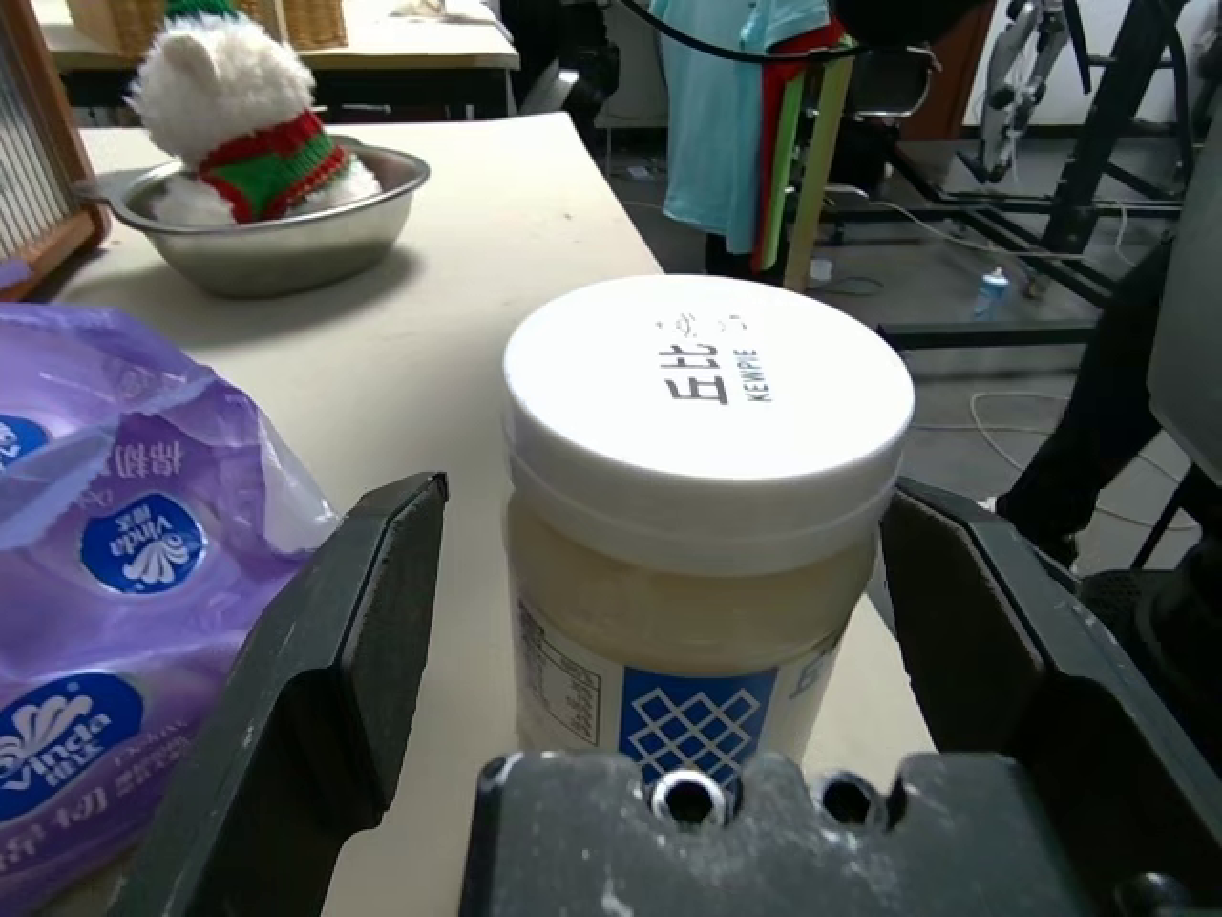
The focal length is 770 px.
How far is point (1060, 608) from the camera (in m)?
0.073
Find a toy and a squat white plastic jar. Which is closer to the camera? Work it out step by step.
Toy: at (222, 94), depth ~ 33.1 cm
Squat white plastic jar: at (707, 428), depth ~ 8.5 cm
Comparison: 8.5 < 33.1
Answer: squat white plastic jar
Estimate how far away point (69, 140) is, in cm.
37.0
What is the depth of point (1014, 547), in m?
0.082
